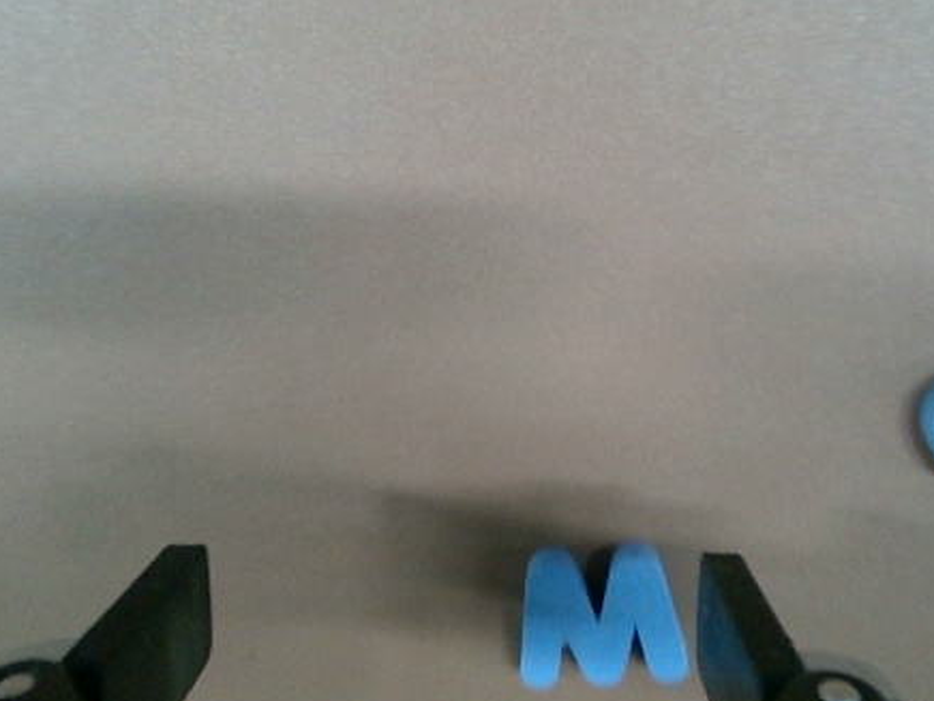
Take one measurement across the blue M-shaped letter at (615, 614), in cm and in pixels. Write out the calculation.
True size ~ 3.5 cm
Opposite edges: (522, 620), (676, 611)
Size in pixels = sqrt((676 - 522)**2 + (620 - 611)**2) = 154 px
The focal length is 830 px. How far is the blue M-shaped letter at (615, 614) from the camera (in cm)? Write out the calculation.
Distance from the camera = focal length * true size / size in pixels = 830 * 3.5 / 154 = 18.9 cm
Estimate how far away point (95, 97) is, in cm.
18.5
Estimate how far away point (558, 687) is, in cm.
19.8
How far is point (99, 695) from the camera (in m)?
0.11
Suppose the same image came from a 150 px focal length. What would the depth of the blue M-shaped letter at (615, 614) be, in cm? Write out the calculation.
Distance from the camera = focal length * true size / size in pixels = 150 * 3.5 / 154 = 3.4 cm
